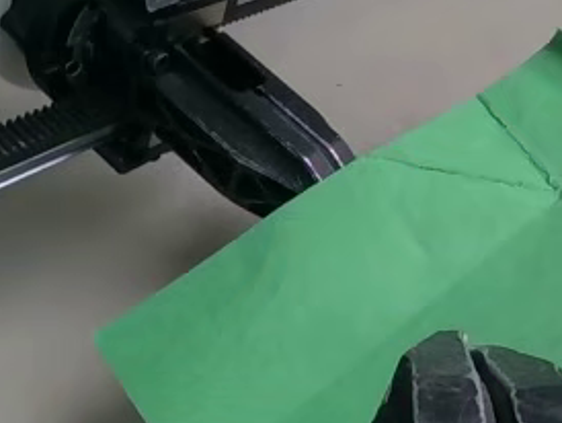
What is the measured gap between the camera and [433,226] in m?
0.198

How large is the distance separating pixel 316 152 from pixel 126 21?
57mm

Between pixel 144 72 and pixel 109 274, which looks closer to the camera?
pixel 144 72

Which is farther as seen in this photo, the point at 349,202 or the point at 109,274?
the point at 109,274

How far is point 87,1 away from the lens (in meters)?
0.213

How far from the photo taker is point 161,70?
211 millimetres

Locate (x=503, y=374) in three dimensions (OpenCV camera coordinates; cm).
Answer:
(2.2, 1.6, 7.8)

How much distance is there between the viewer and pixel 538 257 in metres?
0.187

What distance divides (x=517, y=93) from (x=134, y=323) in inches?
4.90

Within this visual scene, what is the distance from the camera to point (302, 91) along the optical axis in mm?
276

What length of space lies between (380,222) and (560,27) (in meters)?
0.107

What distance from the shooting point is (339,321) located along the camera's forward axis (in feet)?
0.617

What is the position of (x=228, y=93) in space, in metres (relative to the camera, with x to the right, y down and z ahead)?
(-0.012, -0.030, 0.211)

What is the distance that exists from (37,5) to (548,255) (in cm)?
14.4

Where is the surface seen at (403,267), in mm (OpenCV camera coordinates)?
(30, 14, 193)

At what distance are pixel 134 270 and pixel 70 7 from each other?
0.240ft

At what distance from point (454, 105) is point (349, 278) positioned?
79 mm

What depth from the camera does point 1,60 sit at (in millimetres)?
239

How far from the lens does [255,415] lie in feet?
0.599

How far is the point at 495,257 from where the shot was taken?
0.627 ft
